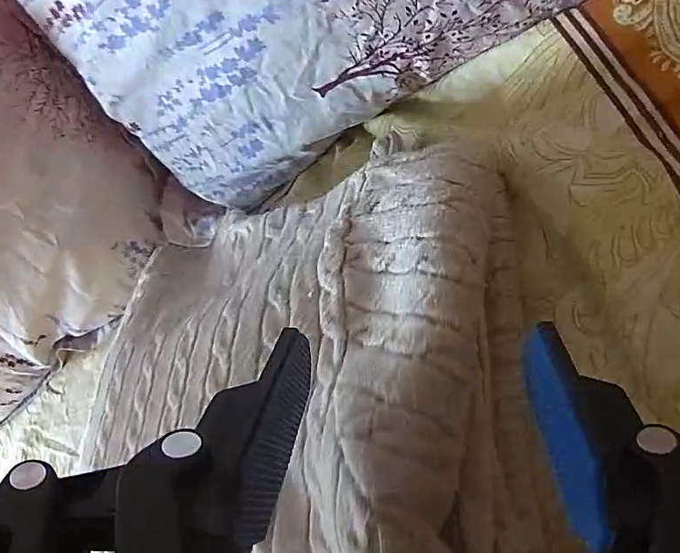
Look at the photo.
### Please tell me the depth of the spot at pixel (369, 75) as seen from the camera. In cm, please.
24.9 centimeters

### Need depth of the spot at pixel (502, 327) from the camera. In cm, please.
17.4 centimeters

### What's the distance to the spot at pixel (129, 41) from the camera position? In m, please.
0.248 meters

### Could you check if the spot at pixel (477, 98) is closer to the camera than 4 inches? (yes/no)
no

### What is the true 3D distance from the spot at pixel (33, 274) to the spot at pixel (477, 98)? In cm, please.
33.2 centimeters

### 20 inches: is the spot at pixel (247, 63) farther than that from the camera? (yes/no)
no

